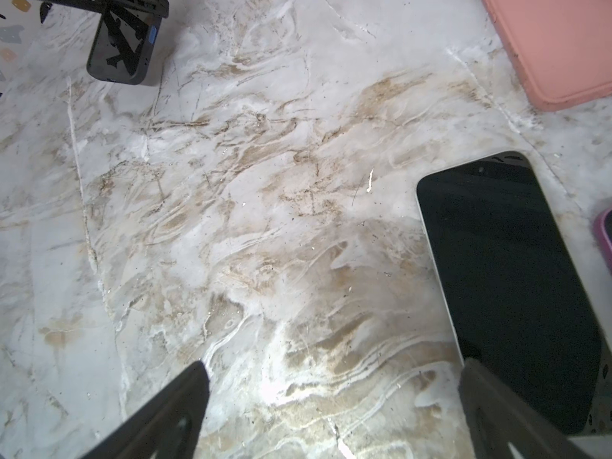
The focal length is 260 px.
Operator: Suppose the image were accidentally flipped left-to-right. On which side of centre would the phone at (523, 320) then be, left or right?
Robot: Left.
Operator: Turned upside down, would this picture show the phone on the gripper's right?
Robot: No.
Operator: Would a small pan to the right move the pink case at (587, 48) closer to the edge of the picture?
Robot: No.
